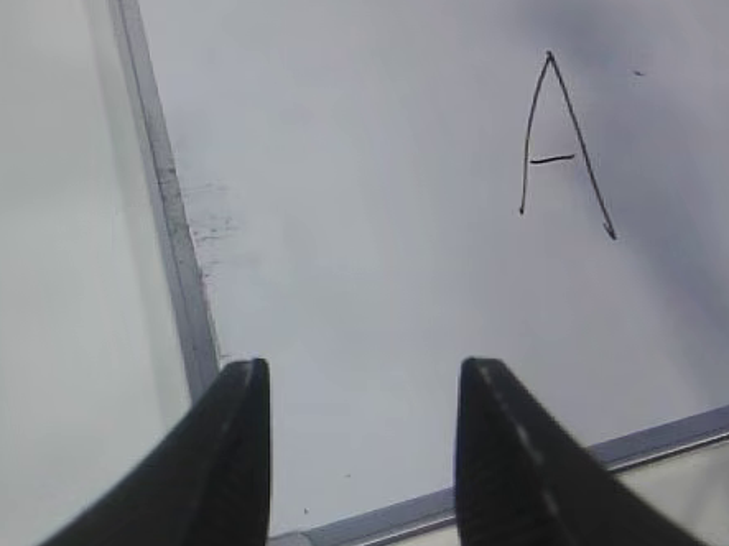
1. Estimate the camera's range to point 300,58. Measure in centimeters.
50.6cm
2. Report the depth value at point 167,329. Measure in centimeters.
43.7cm
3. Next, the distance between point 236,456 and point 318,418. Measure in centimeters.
34.1cm
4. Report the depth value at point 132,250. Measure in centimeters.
45.1cm
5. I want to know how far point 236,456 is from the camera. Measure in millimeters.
92mm
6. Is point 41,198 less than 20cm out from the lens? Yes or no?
No
